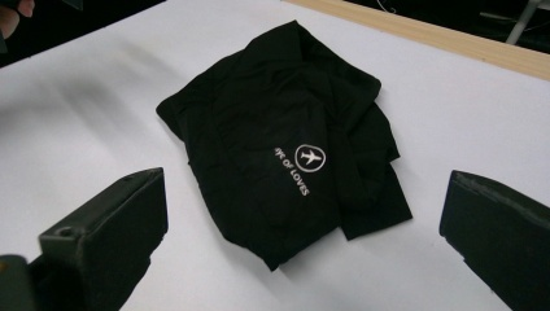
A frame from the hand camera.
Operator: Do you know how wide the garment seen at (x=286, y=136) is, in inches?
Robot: Around 7.2 inches, I'd say.
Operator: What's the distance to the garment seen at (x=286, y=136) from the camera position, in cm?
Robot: Depth: 22.2 centimeters.
